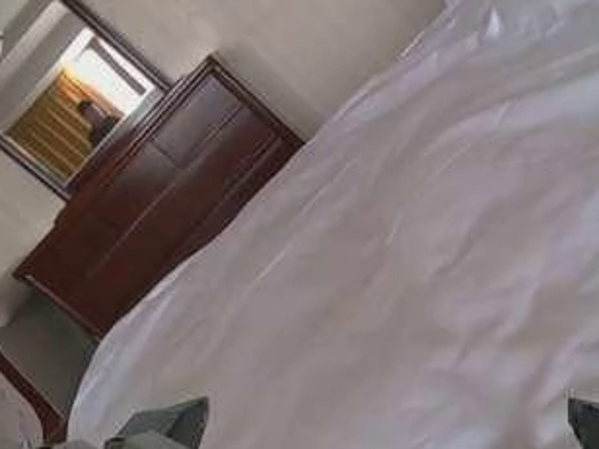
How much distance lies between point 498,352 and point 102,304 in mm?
2791

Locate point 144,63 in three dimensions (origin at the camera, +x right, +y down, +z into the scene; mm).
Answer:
(-646, -679, 3291)

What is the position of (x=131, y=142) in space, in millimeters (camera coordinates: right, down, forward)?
(-633, -308, 2963)

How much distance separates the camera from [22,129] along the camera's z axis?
3328 millimetres

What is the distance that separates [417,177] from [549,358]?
36.5 cm

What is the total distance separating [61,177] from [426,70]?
253.8cm

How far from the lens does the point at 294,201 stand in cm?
119.3

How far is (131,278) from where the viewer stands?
3.084 metres

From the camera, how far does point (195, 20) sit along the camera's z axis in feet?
10.838

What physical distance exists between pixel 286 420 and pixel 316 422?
0.052 meters

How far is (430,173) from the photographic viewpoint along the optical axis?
750 mm

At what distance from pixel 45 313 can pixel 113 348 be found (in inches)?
77.27

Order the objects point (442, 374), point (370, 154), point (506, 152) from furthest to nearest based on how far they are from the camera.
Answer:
point (370, 154)
point (506, 152)
point (442, 374)

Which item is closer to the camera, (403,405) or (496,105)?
(403,405)

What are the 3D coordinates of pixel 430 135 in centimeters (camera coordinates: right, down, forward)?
(14.6, -9.9, 84.3)

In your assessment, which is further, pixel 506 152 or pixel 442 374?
pixel 506 152

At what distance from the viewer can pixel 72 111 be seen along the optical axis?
3.328 m

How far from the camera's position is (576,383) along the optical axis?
402mm

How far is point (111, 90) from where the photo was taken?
332.0 cm

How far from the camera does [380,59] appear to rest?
337.0 cm

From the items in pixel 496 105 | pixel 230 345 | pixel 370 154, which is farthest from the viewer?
pixel 370 154

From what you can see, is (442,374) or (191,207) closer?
(442,374)

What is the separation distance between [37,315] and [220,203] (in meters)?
0.904
